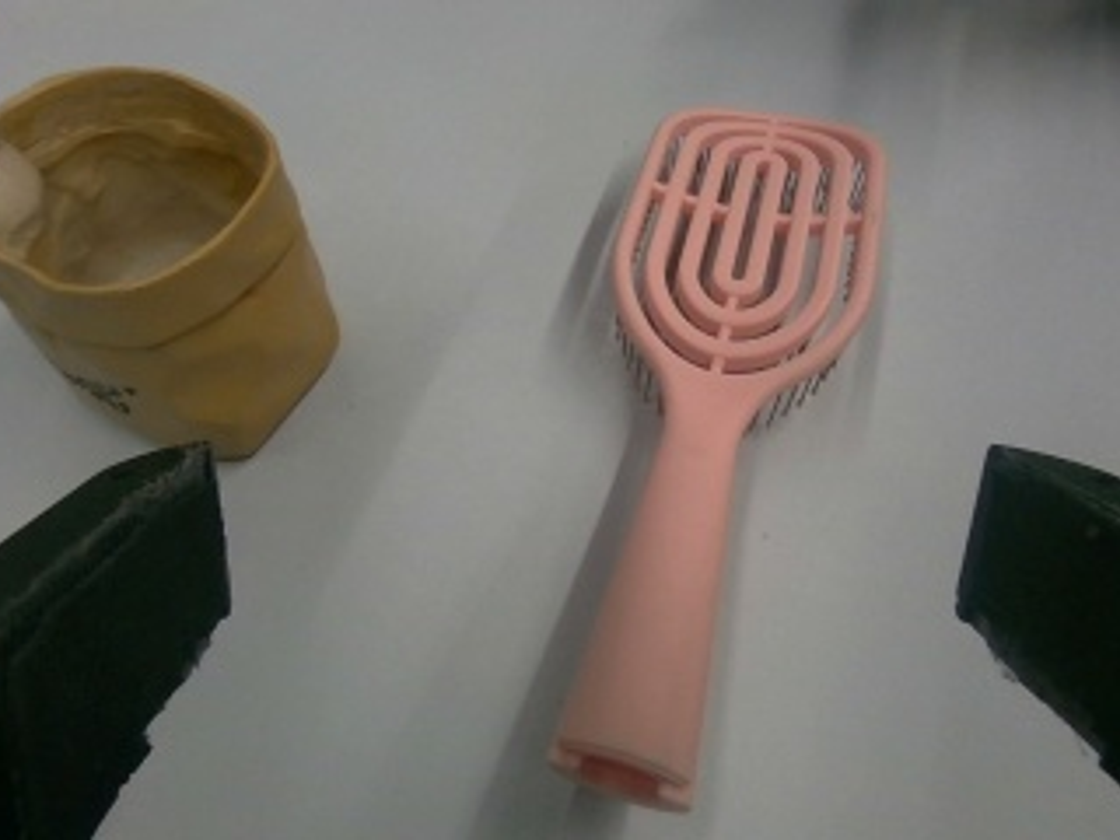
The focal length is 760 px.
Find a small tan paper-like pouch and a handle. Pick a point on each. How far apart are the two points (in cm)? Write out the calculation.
Small tan paper-like pouch: at (162, 288), depth ≈ 15.8 cm
Handle: at (624, 747), depth ≈ 14.9 cm
Offset across the image ≈ 13.2 cm
Depth offset = 15.8 - 14.9 = 0.9 cm
Distance = √(offset across the image² + depth offset²) = √(13.2² + 0.9²) = 13.2 cm
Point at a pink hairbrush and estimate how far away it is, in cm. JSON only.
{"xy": [750, 236], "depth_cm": 22.9}
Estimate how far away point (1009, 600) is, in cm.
8.0
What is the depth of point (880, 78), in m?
0.32
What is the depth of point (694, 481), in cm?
19.0
